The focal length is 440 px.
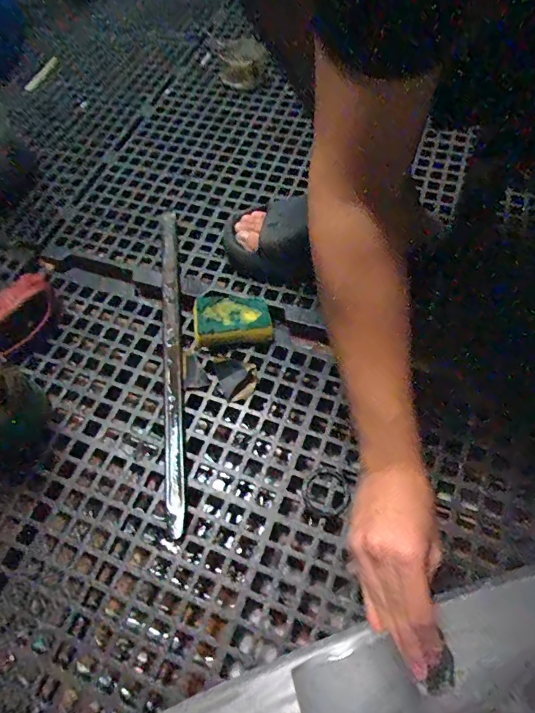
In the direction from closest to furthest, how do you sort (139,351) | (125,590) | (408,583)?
(408,583)
(125,590)
(139,351)

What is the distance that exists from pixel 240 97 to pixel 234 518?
15.63 inches

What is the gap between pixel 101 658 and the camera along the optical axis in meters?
0.417

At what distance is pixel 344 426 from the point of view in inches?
19.59

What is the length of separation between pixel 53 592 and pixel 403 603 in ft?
1.112

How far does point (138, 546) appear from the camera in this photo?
0.455 m

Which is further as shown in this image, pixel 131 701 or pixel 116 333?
pixel 116 333

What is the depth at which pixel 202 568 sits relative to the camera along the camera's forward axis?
1.447ft

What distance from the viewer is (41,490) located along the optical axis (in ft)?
1.564

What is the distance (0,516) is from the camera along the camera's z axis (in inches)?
18.31

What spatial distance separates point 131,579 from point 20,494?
15.4 cm

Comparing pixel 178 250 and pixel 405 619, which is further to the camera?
pixel 178 250

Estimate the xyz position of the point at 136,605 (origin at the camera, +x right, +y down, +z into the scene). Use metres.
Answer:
(-0.130, 0.248, 0.434)

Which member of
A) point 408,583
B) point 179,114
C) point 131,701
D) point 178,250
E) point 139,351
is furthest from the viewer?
point 179,114

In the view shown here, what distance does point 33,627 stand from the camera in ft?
1.400

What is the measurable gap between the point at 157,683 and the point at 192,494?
0.554 feet

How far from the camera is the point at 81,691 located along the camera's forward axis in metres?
0.404

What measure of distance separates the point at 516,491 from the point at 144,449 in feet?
1.323

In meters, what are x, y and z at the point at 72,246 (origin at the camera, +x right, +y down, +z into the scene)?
(-0.299, -0.168, 0.667)

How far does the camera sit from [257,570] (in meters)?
0.436

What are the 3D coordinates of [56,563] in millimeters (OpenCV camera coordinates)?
(-217, 214, 449)

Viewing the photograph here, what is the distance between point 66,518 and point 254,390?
248 millimetres
